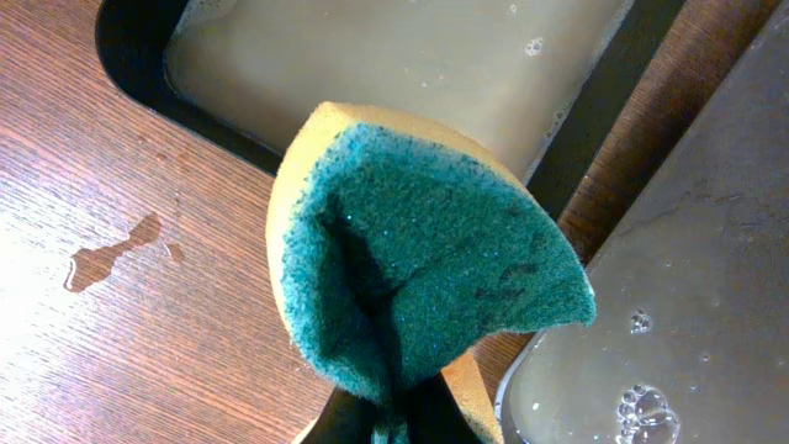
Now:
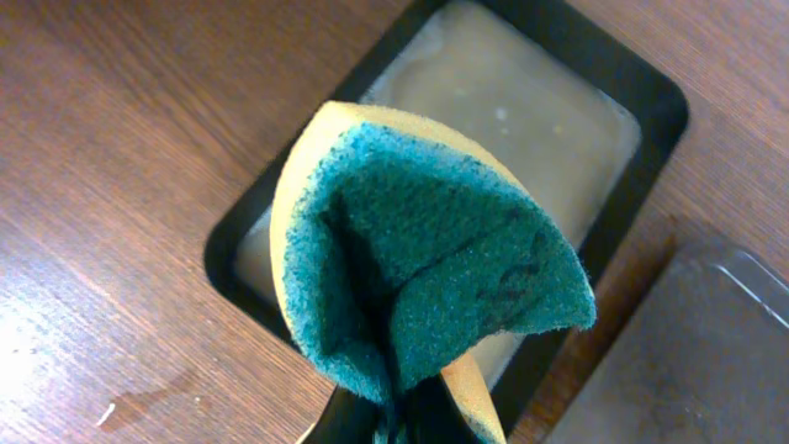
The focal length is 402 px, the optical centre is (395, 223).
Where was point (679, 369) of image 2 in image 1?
[761, 158]
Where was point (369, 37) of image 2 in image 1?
out of view
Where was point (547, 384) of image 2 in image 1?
[588, 191]
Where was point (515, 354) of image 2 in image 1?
[546, 156]
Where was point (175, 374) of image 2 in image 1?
[132, 223]
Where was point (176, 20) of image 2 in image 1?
out of view
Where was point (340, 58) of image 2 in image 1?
out of view
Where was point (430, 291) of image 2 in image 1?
moved
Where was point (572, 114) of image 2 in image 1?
out of view
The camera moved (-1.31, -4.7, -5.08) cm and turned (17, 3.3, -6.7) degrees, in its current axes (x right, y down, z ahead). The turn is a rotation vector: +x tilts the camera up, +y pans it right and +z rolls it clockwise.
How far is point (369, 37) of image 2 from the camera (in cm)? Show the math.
Match in image 1: out of view, so can't triangulate
Estimated depth ~ 28.7 cm
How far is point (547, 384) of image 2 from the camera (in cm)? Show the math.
Match in image 1: (588, 191)
Lens distortion: small
Without the rotation = (588, 191) rotated by (-17, -3.3, 6.7) degrees = (561, 333)
Shift in y = 333 - 384 = -51 px
Pixels from centre = 333 - 223 = 110 px
Depth = (focal length * move down - pixels from centre * move ahead) / shift = (402 * (-4.7) - 110 * (-5.08)) / (-51) = (-1889.4 - (-558.8)) / (-51) = -1330.6 / (-51) = 26.1 cm
